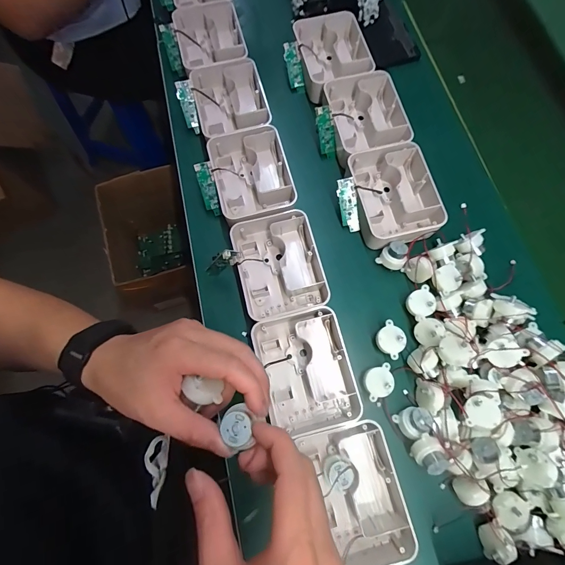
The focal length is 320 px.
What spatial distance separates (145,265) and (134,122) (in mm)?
514

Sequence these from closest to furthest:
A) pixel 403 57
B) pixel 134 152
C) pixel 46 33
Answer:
pixel 403 57 < pixel 46 33 < pixel 134 152

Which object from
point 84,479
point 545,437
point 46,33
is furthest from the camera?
point 46,33

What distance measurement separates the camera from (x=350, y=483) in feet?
1.048

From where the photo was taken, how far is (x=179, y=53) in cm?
51.0

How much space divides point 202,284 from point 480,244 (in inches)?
14.58

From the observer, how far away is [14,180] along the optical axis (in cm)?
101.6

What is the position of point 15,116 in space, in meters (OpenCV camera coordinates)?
(-0.893, -0.556, 1.071)

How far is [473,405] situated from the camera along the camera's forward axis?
32.9 centimetres

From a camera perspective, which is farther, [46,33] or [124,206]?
[124,206]

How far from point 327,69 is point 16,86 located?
110.4cm

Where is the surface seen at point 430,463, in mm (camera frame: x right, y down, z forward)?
(150, 184, 327)

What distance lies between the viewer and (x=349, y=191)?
0.418 meters

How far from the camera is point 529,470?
31.4 cm

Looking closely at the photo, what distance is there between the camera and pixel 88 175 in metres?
1.302

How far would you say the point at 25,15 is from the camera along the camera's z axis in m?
0.589

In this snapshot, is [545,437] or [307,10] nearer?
[545,437]

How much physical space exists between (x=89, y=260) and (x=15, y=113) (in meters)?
0.529

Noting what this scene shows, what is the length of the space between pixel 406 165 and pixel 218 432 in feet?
1.354

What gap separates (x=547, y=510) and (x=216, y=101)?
0.652m

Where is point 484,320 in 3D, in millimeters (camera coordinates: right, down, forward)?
(228, 42, 362)

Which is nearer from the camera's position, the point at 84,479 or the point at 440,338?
the point at 440,338

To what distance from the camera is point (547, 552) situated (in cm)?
31.2
